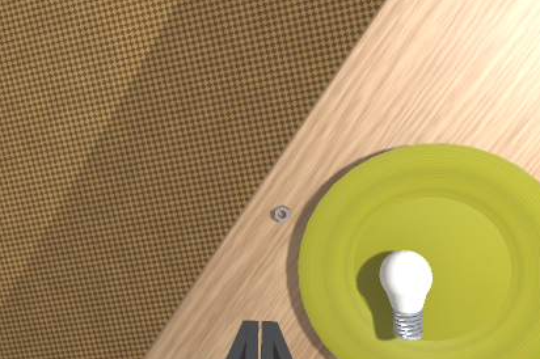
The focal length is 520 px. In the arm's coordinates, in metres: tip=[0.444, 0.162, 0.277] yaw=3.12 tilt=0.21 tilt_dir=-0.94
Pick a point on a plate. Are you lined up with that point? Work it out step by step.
Plate: at (473, 258)
Spot straight below the gripper: (307, 153)
Offset right in the picture ~ 0.150 m
Offset up in the picture ~ -0.089 m
Picture right, in the arm's axes = (cos(yaw), sin(yaw)) = (cos(3.12), sin(3.12)) = (-1.000, 0.022)
Picture up, in the arm's axes = (-sin(yaw), cos(yaw)) = (-0.022, -1.000)
Move = offset right * picture right + offset up * picture up = 0.150 * (-1.000, 0.022) + (-0.089) * (-0.022, -1.000) = (-0.148, 0.092) m
Target = tip + move = (0.444, 0.162) + (-0.148, 0.092) = (0.296, 0.254) m
Length of the move = sqrt((-0.148)**2 + 0.092**2) = 0.174 m
Lined up (within 0.02 m)? 0.174 >= 0.02, so no
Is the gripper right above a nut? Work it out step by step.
Nut: at (282, 218)
Spot straight below the gripper: (307, 153)
Offset right in the picture ~ -0.021 m
Offset up in the picture ~ -0.061 m
Picture right, in the arm's axes = (cos(yaw), sin(yaw)) = (cos(3.12), sin(3.12)) = (-1.000, 0.022)
Picture up, in the arm's axes = (-sin(yaw), cos(yaw)) = (-0.022, -1.000)
Move = offset right * picture right + offset up * picture up = -0.021 * (-1.000, 0.022) + (-0.061) * (-0.022, -1.000) = (0.022, 0.061) m
Target = tip + move = (0.444, 0.162) + (0.022, 0.061) = (0.466, 0.223) m
Length of the move = sqrt(0.022**2 + 0.061**2) = 0.065 m
Lined up (within 0.02 m)? 0.065 >= 0.02, so no
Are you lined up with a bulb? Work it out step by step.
Bulb: at (406, 291)
Spot straight below the gripper: (307, 153)
Offset right in the picture ~ 0.087 m
Offset up in the picture ~ -0.105 m
Picture right, in the arm's axes = (cos(yaw), sin(yaw)) = (cos(3.12), sin(3.12)) = (-1.000, 0.022)
Picture up, in the arm's axes = (-sin(yaw), cos(yaw)) = (-0.022, -1.000)
Move = offset right * picture right + offset up * picture up = 0.087 * (-1.000, 0.022) + (-0.105) * (-0.022, -1.000) = (-0.085, 0.107) m
Target = tip + move = (0.444, 0.162) + (-0.085, 0.107) = (0.359, 0.269) m
Length of the move = sqrt((-0.085)**2 + 0.107**2) = 0.137 m
Lined up (within 0.02 m)? 0.137 >= 0.02, so no
